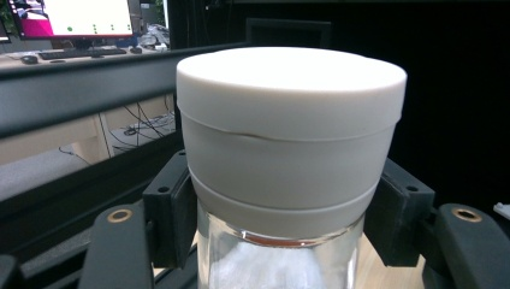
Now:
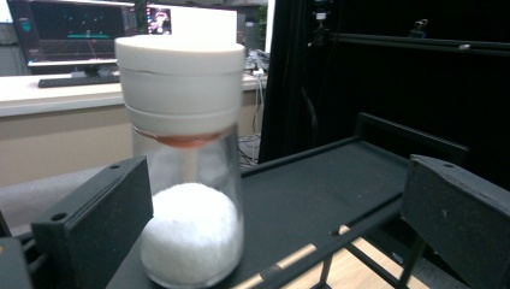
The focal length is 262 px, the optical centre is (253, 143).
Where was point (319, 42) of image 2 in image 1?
[216, 5]
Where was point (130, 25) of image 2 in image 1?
out of view
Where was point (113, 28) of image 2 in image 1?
out of view
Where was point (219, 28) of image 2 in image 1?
[104, 1]
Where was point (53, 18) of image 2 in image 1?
out of view
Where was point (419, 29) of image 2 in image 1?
out of view
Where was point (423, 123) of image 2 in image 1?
hidden
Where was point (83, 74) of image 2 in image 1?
out of view
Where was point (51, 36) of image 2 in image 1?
out of view
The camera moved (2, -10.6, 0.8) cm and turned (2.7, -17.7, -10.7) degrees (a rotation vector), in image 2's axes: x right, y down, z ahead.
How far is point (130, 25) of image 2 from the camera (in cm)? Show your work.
In image 1: out of view, so can't triangulate
Depth ≈ 167.3 cm
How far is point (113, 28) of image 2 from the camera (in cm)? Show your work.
In image 1: out of view, so can't triangulate
Depth ≈ 164.4 cm
